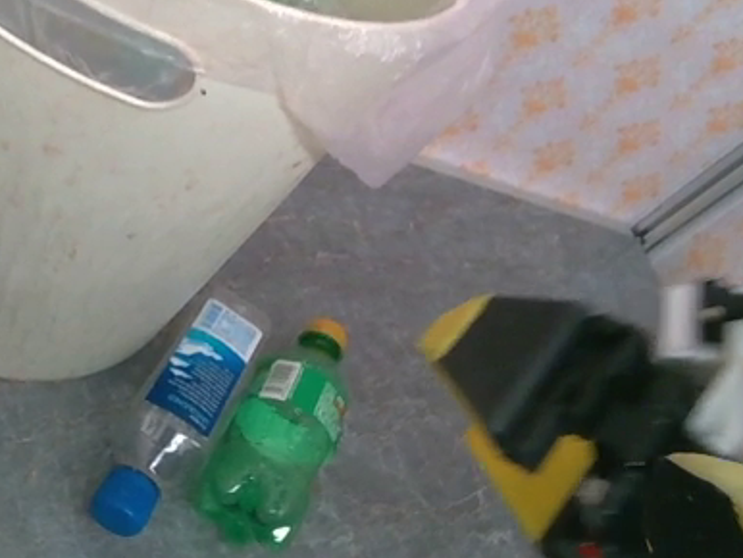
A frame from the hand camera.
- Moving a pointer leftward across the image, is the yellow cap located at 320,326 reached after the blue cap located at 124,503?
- No.
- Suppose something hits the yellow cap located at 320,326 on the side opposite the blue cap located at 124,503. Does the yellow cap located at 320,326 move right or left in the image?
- Left.
